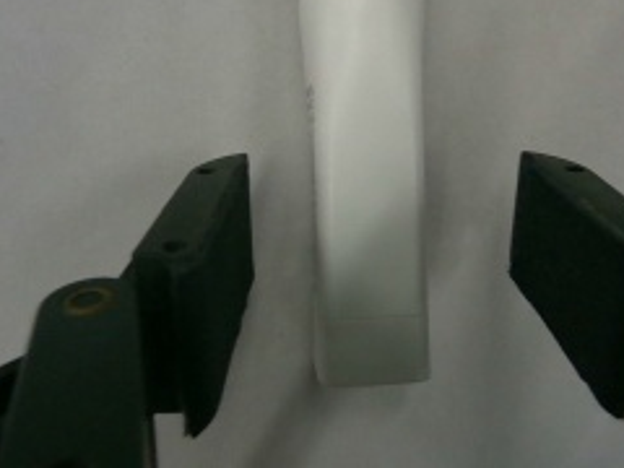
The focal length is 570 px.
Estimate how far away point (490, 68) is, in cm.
12.3
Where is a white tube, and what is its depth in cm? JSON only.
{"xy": [365, 170], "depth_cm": 9.7}
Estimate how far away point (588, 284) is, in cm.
7.7
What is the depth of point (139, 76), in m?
0.115
